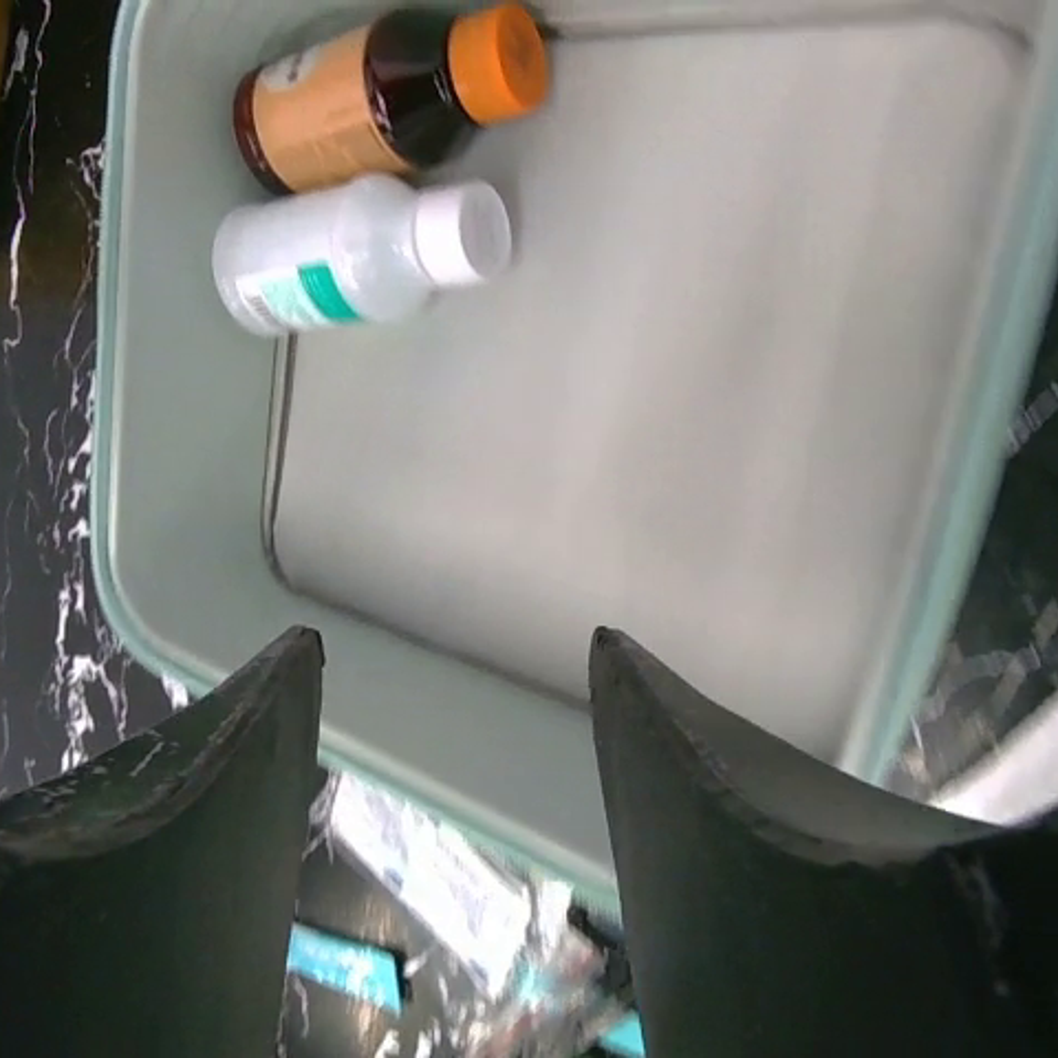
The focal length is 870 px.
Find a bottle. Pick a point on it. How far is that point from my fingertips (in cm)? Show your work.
Where the fingertips would meet: at (459, 651), depth ~ 14.9 cm
Bottle: at (355, 252), depth ~ 26.1 cm
Ahead = object depth - fingertip depth = 26.1 - 14.9 = 11.2 cm
Right of the fingertips ~ -3.3 cm
Down from the fingertips ~ -10.6 cm
Total distance = sqrt(ahead**2 + right**2 + down**2) = sqrt(11.2**2 + (-3.3)**2 + (-10.6)**2) = 15.8 cm
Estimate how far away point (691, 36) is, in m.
0.236
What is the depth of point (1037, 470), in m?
0.210
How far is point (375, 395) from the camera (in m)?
0.319
